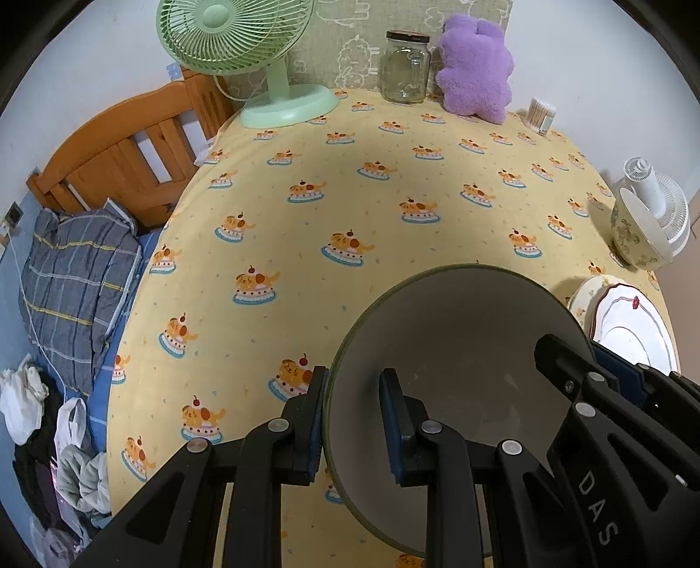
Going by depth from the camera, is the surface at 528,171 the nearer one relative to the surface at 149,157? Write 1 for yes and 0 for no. 1
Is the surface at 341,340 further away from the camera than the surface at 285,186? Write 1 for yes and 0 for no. 0
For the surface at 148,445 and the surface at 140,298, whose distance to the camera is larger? surface at 140,298
